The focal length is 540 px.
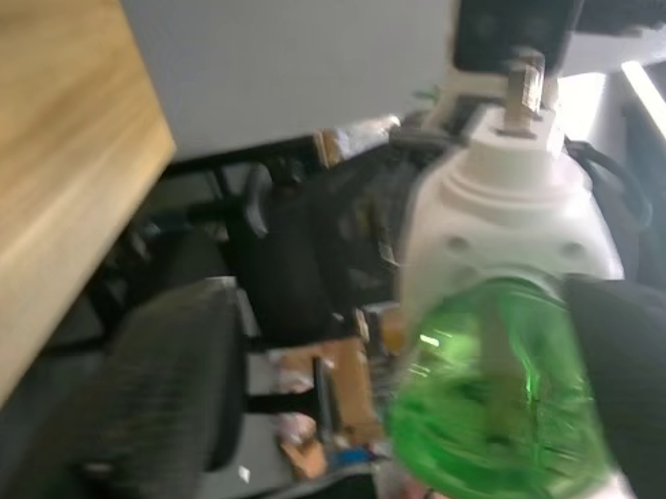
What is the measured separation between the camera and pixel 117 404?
0.064 meters

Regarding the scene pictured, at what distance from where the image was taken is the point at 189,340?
0.257 ft

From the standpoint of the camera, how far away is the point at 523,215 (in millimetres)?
120

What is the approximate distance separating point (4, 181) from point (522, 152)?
0.984ft

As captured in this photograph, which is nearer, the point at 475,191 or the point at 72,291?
the point at 475,191

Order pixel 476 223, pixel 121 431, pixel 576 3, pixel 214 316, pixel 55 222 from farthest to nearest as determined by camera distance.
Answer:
pixel 55 222 → pixel 576 3 → pixel 476 223 → pixel 214 316 → pixel 121 431

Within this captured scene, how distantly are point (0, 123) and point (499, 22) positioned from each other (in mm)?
287

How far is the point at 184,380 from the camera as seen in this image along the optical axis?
0.072 m

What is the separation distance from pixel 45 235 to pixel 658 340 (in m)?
0.348

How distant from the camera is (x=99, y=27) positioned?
46.9 centimetres

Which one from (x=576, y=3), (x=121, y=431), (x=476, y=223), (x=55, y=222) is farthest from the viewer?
(x=55, y=222)

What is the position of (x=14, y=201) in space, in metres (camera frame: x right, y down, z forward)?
(-0.185, -0.028, 0.315)

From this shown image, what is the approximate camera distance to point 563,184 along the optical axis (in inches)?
4.93

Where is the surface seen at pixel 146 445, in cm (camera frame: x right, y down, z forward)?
(-2.1, 2.2, 6.2)

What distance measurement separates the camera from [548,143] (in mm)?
130

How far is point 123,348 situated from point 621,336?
0.073 metres

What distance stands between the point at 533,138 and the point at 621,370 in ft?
0.237

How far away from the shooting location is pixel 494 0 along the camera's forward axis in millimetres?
179

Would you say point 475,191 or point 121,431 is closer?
point 121,431

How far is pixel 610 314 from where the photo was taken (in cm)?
8.4

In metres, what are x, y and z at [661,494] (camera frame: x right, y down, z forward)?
(0.043, 0.032, 0.068)

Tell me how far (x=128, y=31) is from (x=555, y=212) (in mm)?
517

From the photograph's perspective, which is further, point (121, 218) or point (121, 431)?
point (121, 218)
